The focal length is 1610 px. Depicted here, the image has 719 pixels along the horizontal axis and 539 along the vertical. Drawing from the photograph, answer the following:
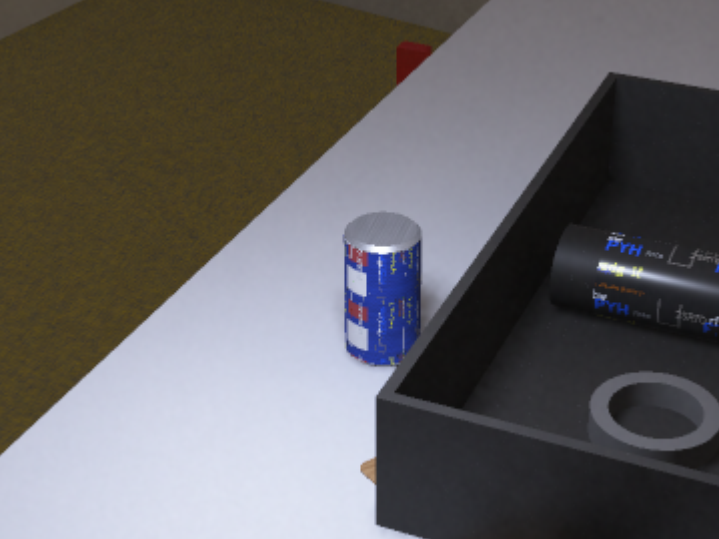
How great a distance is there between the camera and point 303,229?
5.247 feet

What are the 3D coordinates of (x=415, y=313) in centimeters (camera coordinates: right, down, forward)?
(4.8, 3.8, 138.3)

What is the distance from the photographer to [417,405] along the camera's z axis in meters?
1.150

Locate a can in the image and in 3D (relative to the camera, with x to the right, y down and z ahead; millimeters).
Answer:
[381,287], at (18, 15, 1350)

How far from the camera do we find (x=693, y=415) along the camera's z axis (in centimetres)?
132.1

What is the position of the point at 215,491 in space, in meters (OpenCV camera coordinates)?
(-0.113, 0.174, 1.255)

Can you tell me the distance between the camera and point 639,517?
3.656ft

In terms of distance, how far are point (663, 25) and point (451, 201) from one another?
1.741 feet

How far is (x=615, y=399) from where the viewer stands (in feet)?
4.350

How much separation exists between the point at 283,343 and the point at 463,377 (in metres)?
0.186

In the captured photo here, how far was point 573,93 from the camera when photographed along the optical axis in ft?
6.101

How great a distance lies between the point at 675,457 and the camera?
49.58 inches

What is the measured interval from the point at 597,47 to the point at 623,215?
1.369 ft

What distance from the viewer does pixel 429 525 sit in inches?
47.21
